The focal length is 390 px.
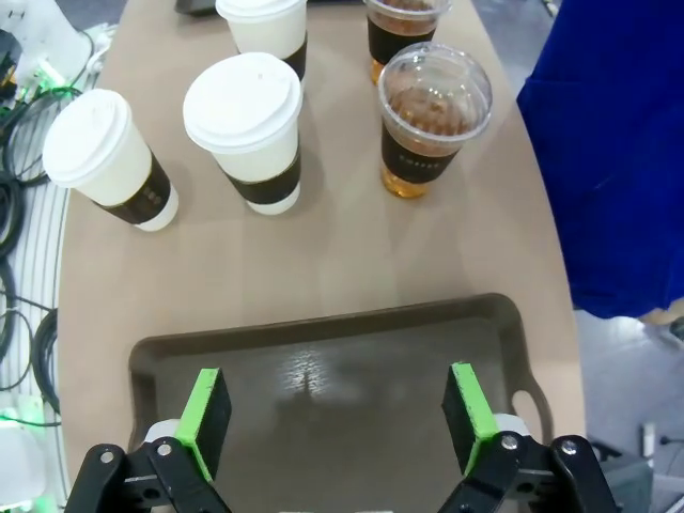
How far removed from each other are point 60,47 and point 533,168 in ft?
2.895

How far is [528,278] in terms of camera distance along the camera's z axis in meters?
0.391

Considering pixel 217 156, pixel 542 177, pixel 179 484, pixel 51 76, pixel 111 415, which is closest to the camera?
pixel 179 484

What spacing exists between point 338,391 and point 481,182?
0.278 metres

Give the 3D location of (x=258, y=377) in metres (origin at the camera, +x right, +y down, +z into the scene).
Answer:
(-0.082, 0.107, 0.356)

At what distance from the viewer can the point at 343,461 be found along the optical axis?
13.29 inches

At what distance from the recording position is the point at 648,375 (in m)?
1.268

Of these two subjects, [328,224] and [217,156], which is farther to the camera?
[328,224]

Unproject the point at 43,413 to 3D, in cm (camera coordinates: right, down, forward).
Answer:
(-48.3, 23.6, 45.6)

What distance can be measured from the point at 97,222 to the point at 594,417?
1.669m

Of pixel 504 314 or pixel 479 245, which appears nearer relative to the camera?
pixel 504 314

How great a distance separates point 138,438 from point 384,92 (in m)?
0.379

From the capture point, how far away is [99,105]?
0.245m

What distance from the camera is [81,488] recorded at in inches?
2.58

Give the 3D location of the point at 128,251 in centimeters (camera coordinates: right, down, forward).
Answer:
(-24.1, -1.7, 39.0)

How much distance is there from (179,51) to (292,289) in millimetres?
392

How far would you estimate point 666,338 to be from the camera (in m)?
1.314

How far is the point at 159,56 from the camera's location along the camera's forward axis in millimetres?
464

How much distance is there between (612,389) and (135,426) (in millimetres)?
1644

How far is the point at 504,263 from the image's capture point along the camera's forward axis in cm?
39.5

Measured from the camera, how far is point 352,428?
0.346 m

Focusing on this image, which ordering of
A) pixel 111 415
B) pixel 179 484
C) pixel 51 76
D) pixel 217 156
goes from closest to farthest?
pixel 179 484 < pixel 217 156 < pixel 111 415 < pixel 51 76

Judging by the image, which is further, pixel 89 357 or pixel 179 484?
pixel 89 357
